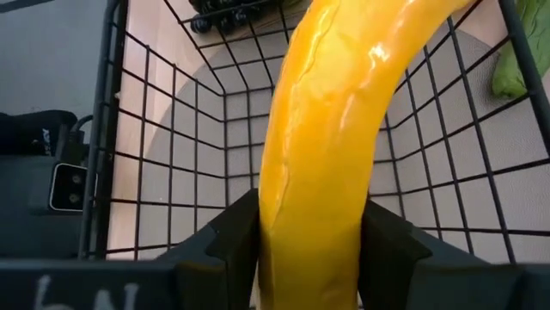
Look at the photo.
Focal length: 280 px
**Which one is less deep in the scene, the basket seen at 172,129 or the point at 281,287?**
point at 281,287

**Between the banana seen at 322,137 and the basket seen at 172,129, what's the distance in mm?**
169

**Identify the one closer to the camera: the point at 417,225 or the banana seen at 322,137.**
banana seen at 322,137

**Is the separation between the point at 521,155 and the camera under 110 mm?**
no

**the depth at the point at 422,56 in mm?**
255

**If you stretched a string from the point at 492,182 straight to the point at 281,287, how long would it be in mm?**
139

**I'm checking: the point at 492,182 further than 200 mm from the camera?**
no

